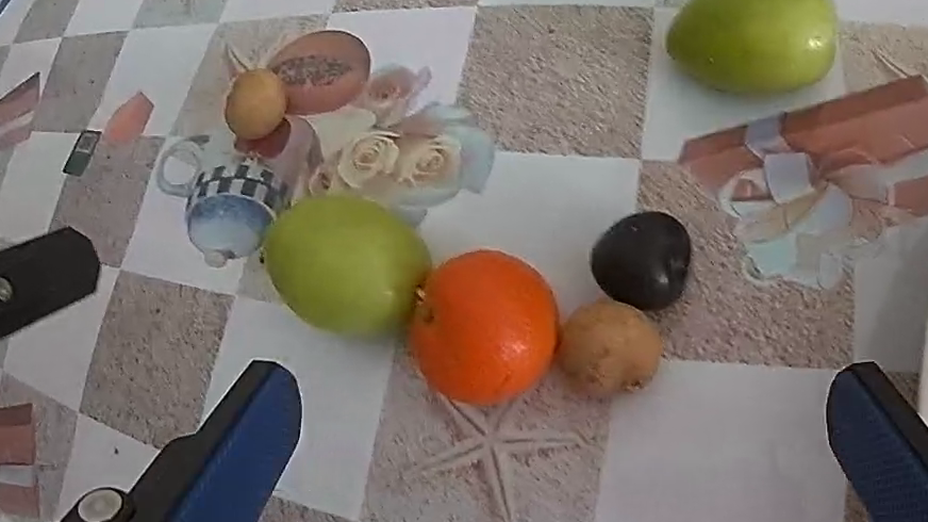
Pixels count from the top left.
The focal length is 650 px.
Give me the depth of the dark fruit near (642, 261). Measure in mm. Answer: Measured from the camera, the dark fruit near (642, 261) is 165 millimetres away.
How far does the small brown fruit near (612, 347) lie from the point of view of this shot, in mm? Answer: The small brown fruit near (612, 347) is at a depth of 153 millimetres.
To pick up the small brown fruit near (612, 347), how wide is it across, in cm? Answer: To grasp the small brown fruit near (612, 347), the gripper must open about 2.5 centimetres.
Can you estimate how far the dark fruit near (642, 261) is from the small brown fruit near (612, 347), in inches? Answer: Taking depth into account, the small brown fruit near (612, 347) and the dark fruit near (642, 261) are 1.0 inches apart.
